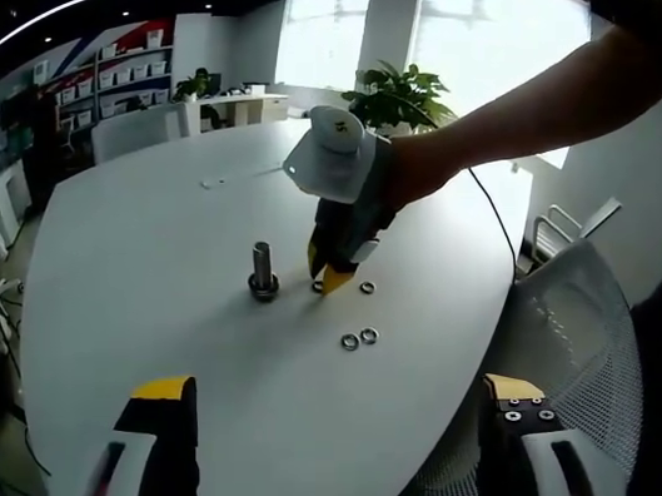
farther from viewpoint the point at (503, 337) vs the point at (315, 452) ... The point at (503, 337)
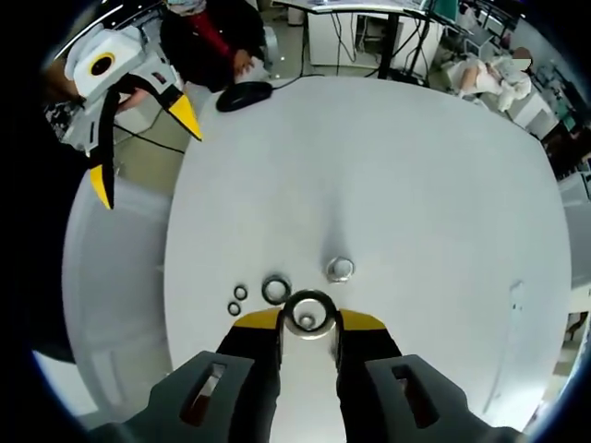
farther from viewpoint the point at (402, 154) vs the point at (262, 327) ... The point at (402, 154)
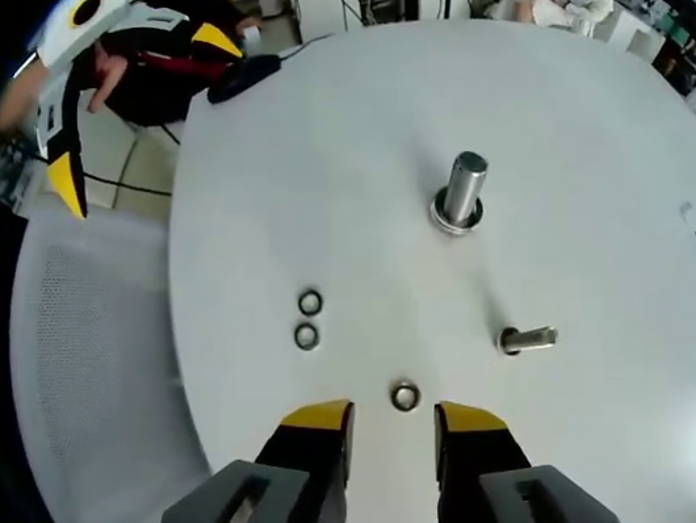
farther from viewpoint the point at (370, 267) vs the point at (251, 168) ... The point at (251, 168)
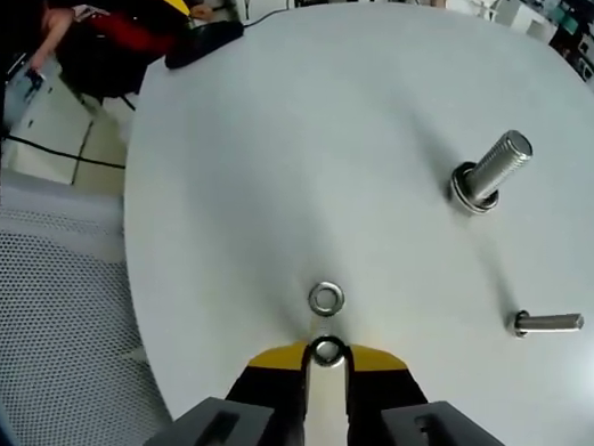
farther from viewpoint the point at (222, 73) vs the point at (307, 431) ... The point at (222, 73)
